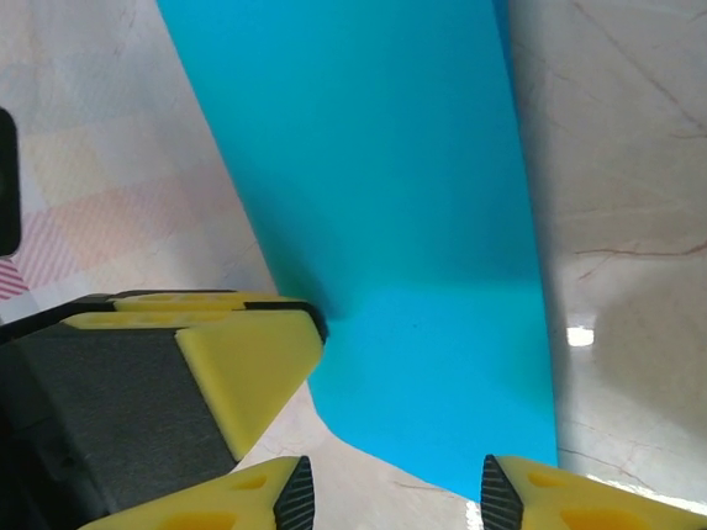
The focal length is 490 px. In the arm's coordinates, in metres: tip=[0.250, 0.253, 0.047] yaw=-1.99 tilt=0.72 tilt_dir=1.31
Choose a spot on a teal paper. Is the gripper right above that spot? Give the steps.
Teal paper: pixel (360, 116)
Where the gripper would land: (495, 380)
Gap right in the image ≈ -0.040 m
Gap up in the image ≈ 0.056 m
Image right, in the arm's axes = (cos(yaw), sin(yaw)) = (cos(-1.99), sin(-1.99)) = (-0.407, -0.913)
Image up, in the arm's axes = (-sin(yaw), cos(yaw)) = (0.913, -0.407)
Move = gap right × image right + gap up × image up = -0.040 × (-0.407, -0.913) + 0.056 × (0.913, -0.407) = (0.067, 0.014) m
New position = tip + move = (0.250, 0.253) + (0.067, 0.014) = (0.317, 0.267) m
Distance to move = √(0.067² + 0.014²) = 0.068 m
Lined up (within 0.02 m)? 0.068 ≥ 0.02, so no
